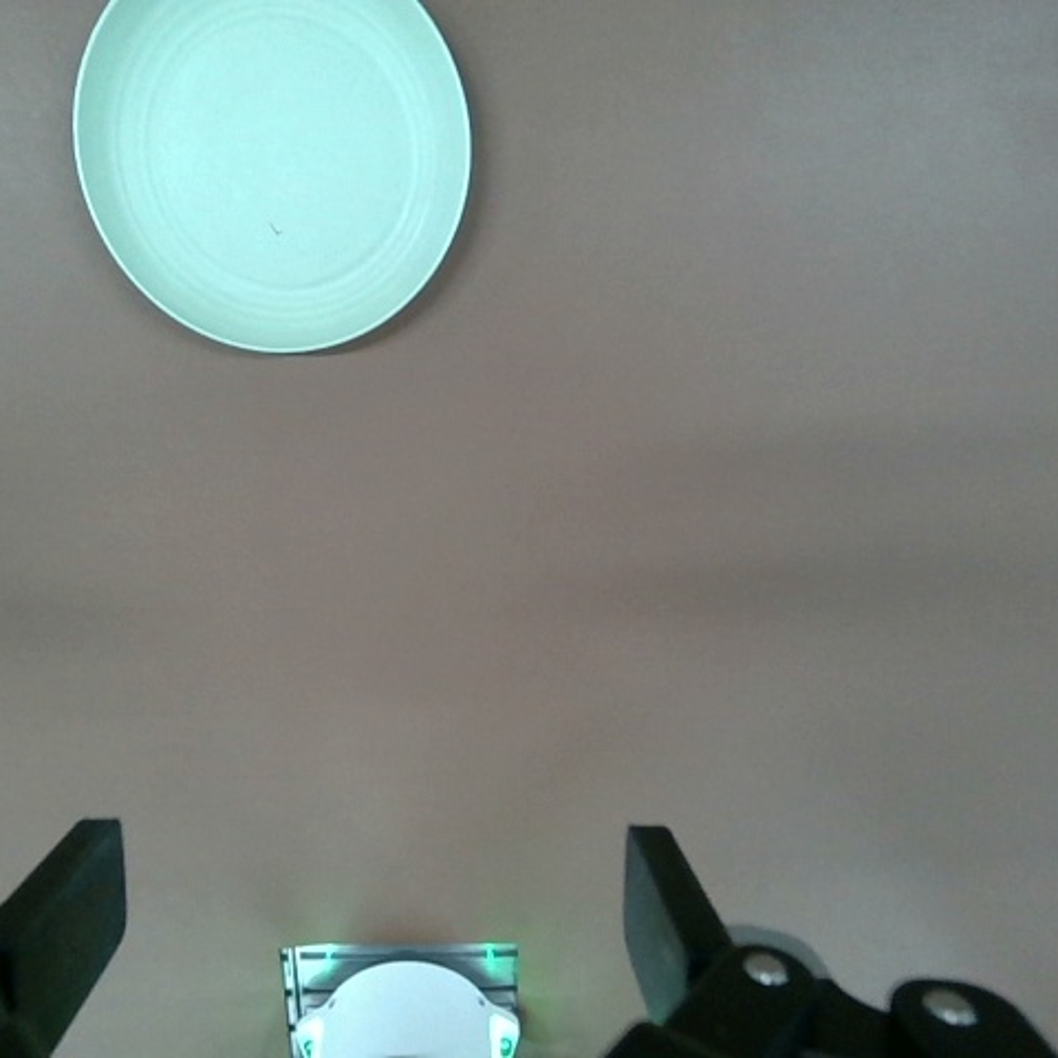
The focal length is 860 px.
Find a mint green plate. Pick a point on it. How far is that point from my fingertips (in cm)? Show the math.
Where the fingertips would meet: at (383, 843), depth ≈ 16.4 cm
Mint green plate: at (274, 155), depth ≈ 50.4 cm
Forward = object depth - fingertip depth = 50.4 - 16.4 = 34.0 cm
Right of the fingertips ≈ -8.7 cm
Down from the fingertips ≈ -28.4 cm
Total distance = √(forward² + right² + down²) = √(34.0² + (-8.7)² + (-28.4)²) = 45.1 cm
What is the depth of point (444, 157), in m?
0.495
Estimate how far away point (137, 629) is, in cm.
60.9
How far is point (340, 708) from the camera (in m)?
0.630
